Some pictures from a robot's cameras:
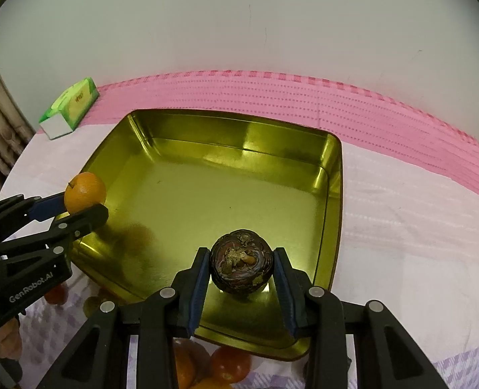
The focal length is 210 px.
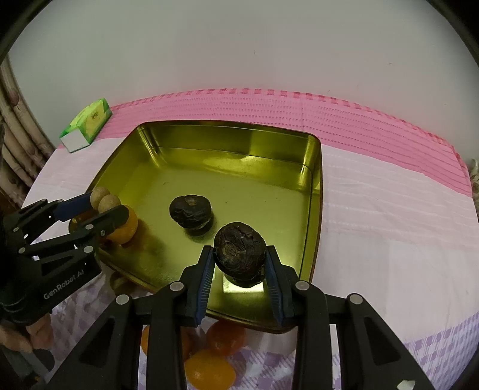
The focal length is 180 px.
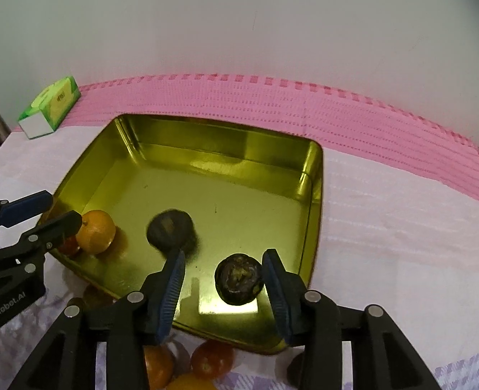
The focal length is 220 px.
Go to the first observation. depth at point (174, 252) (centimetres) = 16.9
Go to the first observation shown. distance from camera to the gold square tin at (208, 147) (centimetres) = 22.9
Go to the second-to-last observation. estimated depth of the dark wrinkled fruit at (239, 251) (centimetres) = 10.7
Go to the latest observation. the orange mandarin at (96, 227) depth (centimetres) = 16.4
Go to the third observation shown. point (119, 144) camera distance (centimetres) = 24.4
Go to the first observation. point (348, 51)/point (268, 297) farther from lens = point (348, 51)
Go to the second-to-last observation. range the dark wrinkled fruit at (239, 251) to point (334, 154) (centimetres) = 19.3
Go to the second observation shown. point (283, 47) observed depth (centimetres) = 24.0
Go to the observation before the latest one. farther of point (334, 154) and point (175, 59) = point (175, 59)
